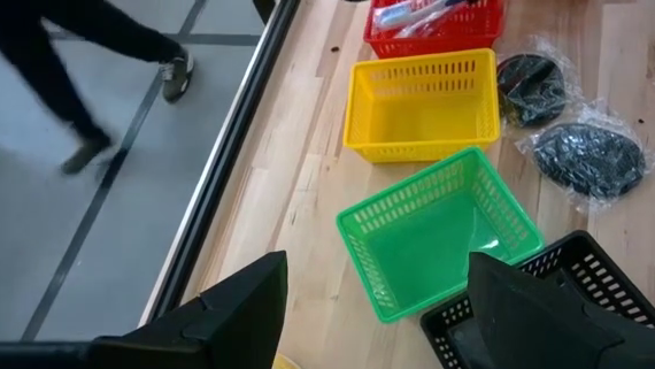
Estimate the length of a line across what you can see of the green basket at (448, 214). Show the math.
Actual size ≈ 15.0 cm
Edge pixels: (358, 272), (511, 195)
Size in pixels = √((511 − 358)² + (272 − 195)²) = 171 px
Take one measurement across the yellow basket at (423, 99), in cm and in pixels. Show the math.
Actual size ≈ 11.6 cm
Edge pixels: (416, 56), (424, 160)
Size in pixels = √((424 − 416)² + (160 − 56)²) = 104 px
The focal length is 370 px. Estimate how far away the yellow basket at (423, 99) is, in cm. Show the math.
Depth = focal length × actual size / size in pixels = 370 × 11.6 / 104 = 41.3 cm
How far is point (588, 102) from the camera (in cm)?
39.3
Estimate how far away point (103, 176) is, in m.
1.754
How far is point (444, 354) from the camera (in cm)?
30.5
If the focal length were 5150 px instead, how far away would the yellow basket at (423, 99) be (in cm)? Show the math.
Depth = focal length × actual size / size in pixels = 5150 × 11.6 / 104 = 574.4 cm
